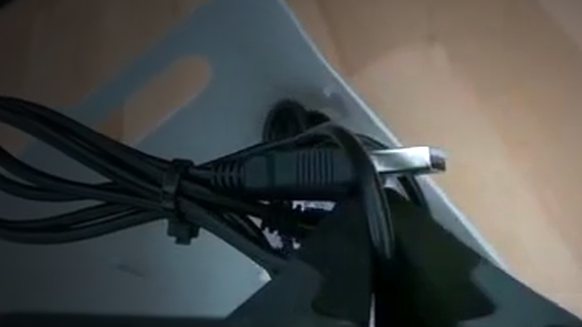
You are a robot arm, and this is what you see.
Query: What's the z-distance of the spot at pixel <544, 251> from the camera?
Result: 7.5 inches from the camera.
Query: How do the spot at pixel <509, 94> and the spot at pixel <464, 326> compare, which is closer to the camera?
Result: It's the spot at pixel <464, 326>.
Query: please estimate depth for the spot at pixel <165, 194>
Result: 4.9 inches, roughly.
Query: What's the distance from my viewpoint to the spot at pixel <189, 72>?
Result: About 13.3 inches from the camera.
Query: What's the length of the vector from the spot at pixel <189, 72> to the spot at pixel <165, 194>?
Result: Around 8.9 inches, point to point.
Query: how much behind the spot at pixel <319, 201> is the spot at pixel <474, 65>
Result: 4.9 inches farther.
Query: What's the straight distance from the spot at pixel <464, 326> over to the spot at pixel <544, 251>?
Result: Around 6.0 inches.
